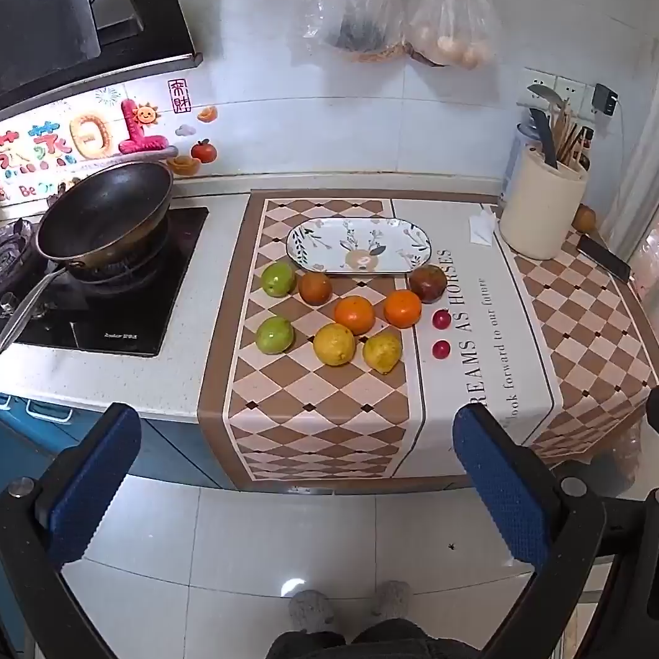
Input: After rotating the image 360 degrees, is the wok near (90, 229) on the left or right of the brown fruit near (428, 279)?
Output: left
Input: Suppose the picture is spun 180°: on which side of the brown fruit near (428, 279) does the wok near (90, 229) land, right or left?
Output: right
